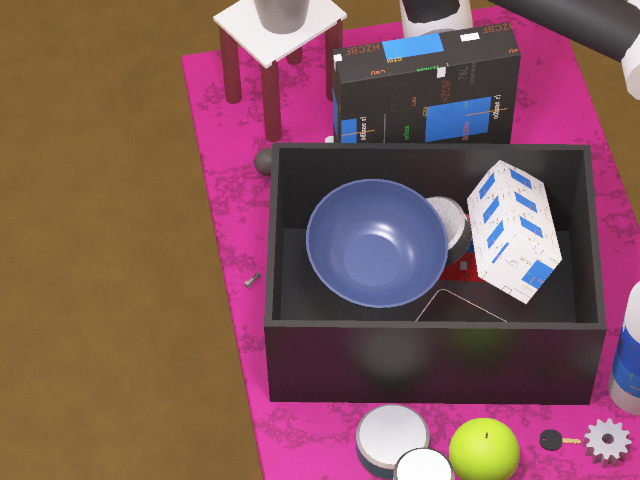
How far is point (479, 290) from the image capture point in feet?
6.928

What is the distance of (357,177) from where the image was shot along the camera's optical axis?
2078 millimetres

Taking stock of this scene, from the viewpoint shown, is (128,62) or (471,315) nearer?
(471,315)

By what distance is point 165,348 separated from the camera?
10.278ft

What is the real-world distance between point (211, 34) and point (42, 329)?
781 mm

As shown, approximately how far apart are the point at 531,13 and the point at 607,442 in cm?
51.6

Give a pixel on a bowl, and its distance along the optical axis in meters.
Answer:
(376, 243), 2.001 meters

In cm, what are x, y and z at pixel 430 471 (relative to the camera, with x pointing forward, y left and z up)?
(183.7, -11.9, -25.0)

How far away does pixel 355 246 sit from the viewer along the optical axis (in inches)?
78.61

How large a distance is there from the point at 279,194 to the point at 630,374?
466 millimetres

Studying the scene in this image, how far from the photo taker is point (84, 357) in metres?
3.124

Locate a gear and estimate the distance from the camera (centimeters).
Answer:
[608, 436], 197.9 centimeters

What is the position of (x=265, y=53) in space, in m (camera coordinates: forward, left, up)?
(2.129, 0.068, 0.234)

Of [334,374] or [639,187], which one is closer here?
[334,374]

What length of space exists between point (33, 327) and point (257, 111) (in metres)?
1.042

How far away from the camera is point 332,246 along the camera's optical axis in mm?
1988

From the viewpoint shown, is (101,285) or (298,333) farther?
(101,285)

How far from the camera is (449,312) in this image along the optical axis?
208.4 centimetres

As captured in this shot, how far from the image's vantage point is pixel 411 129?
2.043 meters
